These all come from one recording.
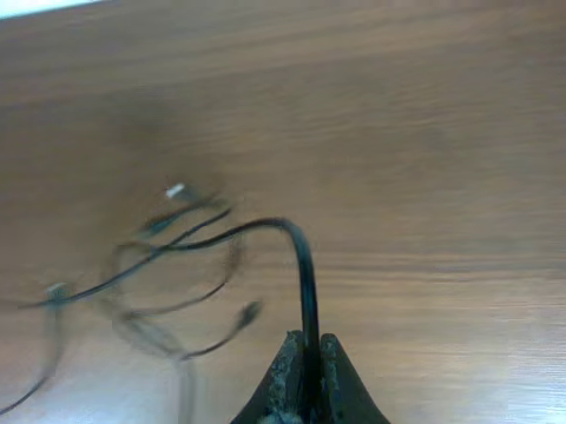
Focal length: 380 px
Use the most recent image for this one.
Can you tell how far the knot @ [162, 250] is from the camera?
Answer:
About 479 mm.
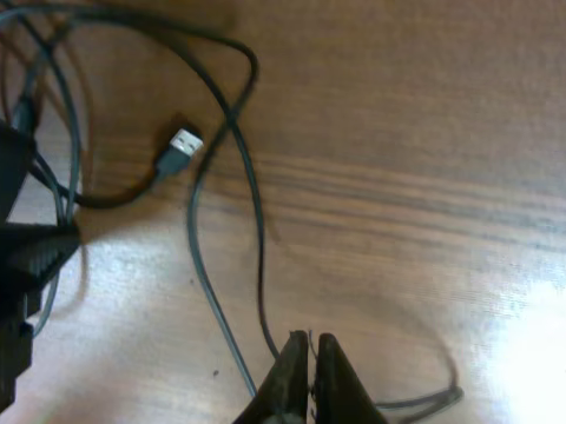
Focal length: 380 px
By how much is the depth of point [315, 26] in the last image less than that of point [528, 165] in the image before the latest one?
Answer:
213 mm.
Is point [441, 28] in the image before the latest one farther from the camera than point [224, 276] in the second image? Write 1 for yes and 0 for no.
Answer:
1
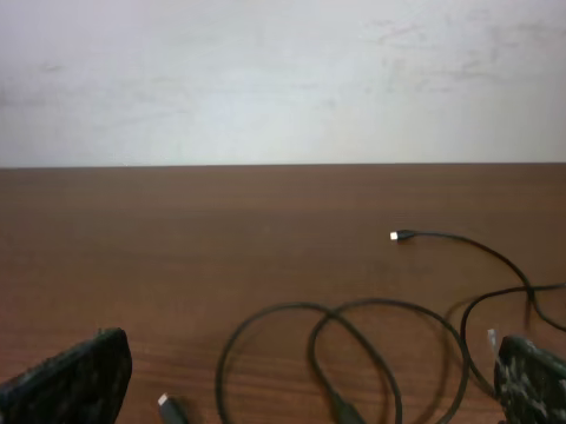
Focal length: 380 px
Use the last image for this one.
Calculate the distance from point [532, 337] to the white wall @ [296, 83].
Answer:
About 454 mm.
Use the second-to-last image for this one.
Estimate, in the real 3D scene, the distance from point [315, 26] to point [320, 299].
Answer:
About 149 mm.
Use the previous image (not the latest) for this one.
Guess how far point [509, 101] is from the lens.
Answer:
About 159 mm.
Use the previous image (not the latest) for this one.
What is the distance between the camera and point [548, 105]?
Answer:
About 155 mm.
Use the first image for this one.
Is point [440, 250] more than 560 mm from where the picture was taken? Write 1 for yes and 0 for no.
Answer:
0
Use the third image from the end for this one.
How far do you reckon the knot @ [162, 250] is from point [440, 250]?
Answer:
About 325 mm.
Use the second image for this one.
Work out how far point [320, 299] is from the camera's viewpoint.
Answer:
About 229 mm.
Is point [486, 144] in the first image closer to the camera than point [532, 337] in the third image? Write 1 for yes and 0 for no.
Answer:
0
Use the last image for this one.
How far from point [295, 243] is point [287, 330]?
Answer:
About 133 mm.
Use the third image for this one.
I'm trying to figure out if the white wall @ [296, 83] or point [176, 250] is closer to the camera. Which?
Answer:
Point [176, 250].
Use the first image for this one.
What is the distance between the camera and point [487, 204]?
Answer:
About 388 mm.
